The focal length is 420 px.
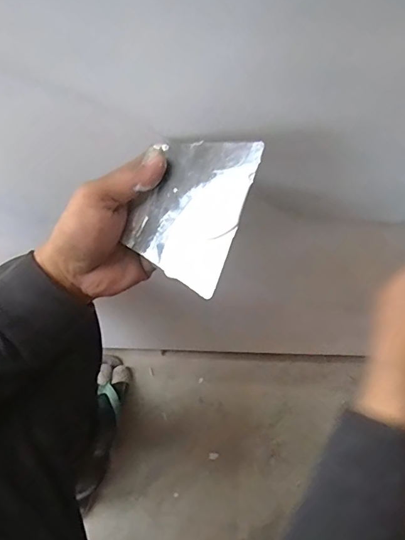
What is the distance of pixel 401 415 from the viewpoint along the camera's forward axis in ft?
1.034

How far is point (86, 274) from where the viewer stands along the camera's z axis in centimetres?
33.6

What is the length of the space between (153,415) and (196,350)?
147mm

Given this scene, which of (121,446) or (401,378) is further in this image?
(121,446)

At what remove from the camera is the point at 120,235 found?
1.088 feet

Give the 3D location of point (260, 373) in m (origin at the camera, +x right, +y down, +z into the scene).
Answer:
(0.113, 0.202, 0.825)

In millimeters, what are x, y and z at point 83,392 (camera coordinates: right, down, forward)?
(-143, 146, 507)

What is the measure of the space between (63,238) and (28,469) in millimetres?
291

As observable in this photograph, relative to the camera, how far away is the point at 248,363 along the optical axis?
2.724 ft

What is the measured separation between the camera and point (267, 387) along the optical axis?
2.680 feet

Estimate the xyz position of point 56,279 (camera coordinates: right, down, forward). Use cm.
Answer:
(-11.5, 0.8, 33.4)

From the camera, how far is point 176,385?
824 mm

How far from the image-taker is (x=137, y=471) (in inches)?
29.94

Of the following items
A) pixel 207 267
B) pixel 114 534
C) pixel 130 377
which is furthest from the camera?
pixel 130 377

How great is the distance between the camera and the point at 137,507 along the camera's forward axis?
2.410ft

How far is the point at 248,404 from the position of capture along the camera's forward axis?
808 mm

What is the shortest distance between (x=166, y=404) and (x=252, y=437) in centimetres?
17.2

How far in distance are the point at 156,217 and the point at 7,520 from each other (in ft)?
1.144

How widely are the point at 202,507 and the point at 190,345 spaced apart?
28.0 centimetres

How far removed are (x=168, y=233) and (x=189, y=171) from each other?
0.159 feet

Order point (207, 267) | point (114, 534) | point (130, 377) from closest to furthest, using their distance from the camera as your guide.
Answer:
1. point (207, 267)
2. point (114, 534)
3. point (130, 377)

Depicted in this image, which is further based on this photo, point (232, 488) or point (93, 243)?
point (232, 488)

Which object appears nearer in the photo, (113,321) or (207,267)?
(207,267)
